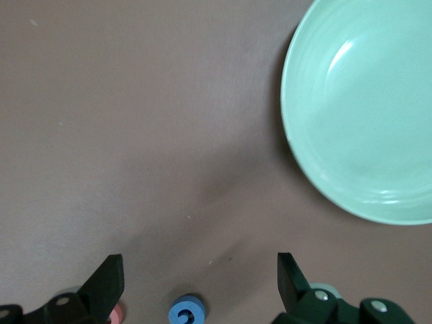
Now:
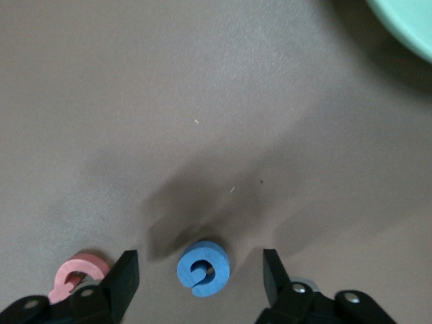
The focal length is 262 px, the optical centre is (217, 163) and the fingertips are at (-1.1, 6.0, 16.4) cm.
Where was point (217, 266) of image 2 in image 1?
[195, 314]
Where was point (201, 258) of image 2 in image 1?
[185, 308]
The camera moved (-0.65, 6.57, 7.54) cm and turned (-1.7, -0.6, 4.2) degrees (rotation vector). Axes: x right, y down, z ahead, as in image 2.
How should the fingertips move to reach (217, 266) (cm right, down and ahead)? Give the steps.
Match in image 1: (195, 314)
Lens distortion: small
Corrected for the turn = (195, 314) rotated by (1.7, 0.6, -4.2) degrees = (209, 305)
Disparity in y = 305 - 266 = 39 px
Pixels from centre = 305 - 163 = 142 px
Depth = (focal length · move down - pixels from centre · move ahead) / disparity = (262 · 6.57 - 142 · 7.54) / 39 = (1721.34 - 1070.68) / 39 = 650.66 / 39 = 16.7 cm
Right of the camera = (x - centre x) · depth / focal length = (217 - 217) · 16.7 / 262 = 0.0 cm
Down from the camera = (y - centre y) · depth / focal length = (266 - 163) · 16.7 / 262 = 6.6 cm
From the fingertips = (right, down, depth) - fingertips = (0.0, 6.6, 16.7) - (-1.1, 6.0, 16.4) = (1.1, 0.6, 0.3) cm
Is that point where the fingertips would close? yes
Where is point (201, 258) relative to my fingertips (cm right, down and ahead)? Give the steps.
Match in image 1: (185, 308)
Lens distortion: small
Corrected for the turn = (185, 308) rotated by (1.7, 0.6, -4.2) degrees = (199, 300)
Disparity in y = 300 - 258 = 42 px
Pixels from centre = 300 - 163 = 137 px
Depth = (focal length · move down - pixels from centre · move ahead) / disparity = (262 · 6.57 - 137 · 7.54) / 42 = (1721.34 - 1032.98) / 42 = 688.36 / 42 = 16.4 cm
Right of the camera = (x - centre x) · depth / focal length = (201 - 217) · 16.4 / 262 = -1.0 cm
Down from the camera = (y - centre y) · depth / focal length = (258 - 163) · 16.4 / 262 = 5.9 cm
From the fingertips = (right, down, depth) - fingertips = (-1.0, 5.9, 16.4) - (-1.1, 6.0, 16.4) = (0.1, -0.1, 0.0) cm
Is that point where the fingertips would close? yes
